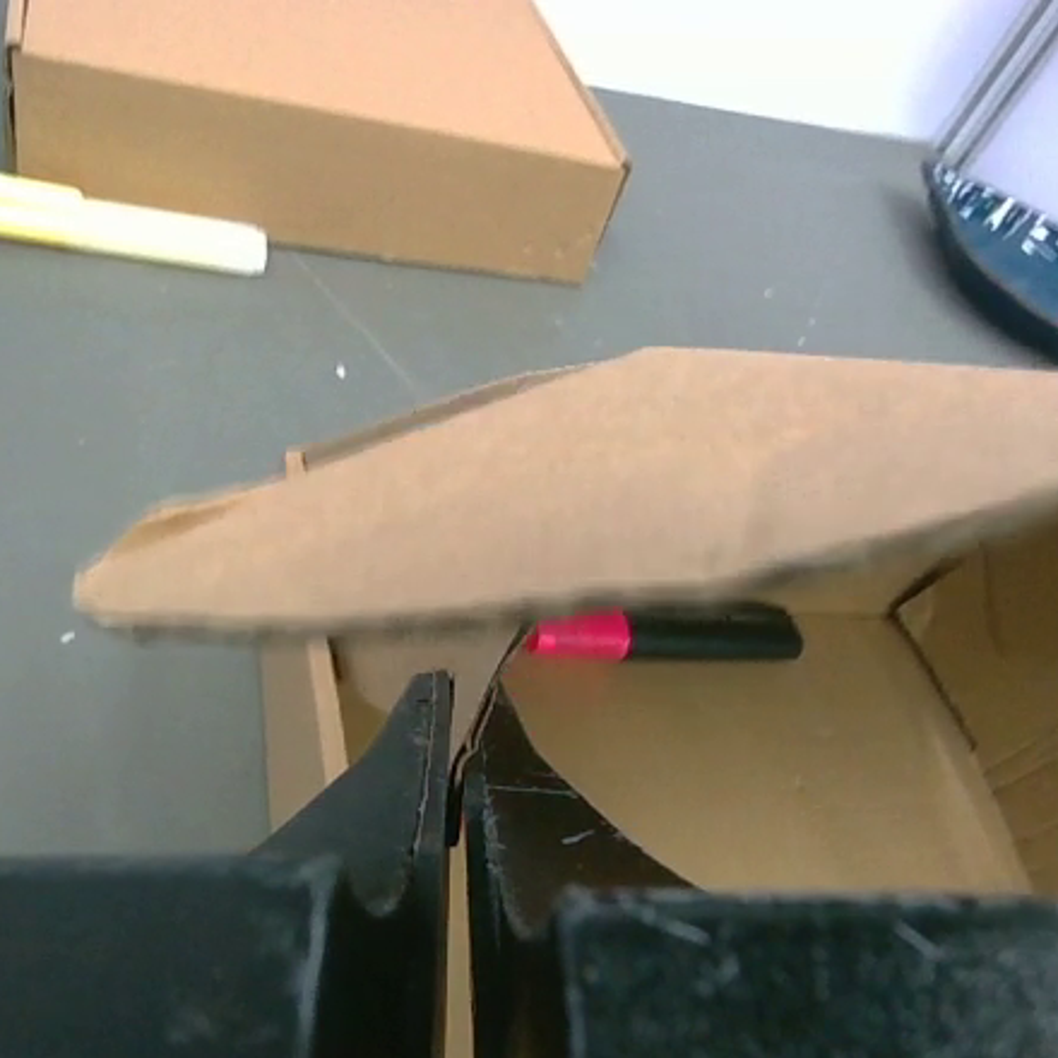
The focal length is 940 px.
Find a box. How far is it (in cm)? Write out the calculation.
Pixel: (388, 131)
Opposite edges: (10, 140), (616, 140)
Apparent size = 616 - 10 = 606 px
Physical size: about 26.3 cm
Depth = focal length * physical size / apparent size = 940 * 26.3 / 606 = 40.8 cm
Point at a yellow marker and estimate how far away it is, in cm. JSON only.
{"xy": [3, 205], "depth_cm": 35.6}
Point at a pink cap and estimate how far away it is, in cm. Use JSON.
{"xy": [592, 636], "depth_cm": 31.2}
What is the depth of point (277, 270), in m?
0.404
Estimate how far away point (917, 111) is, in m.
0.787
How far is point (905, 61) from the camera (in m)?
0.743
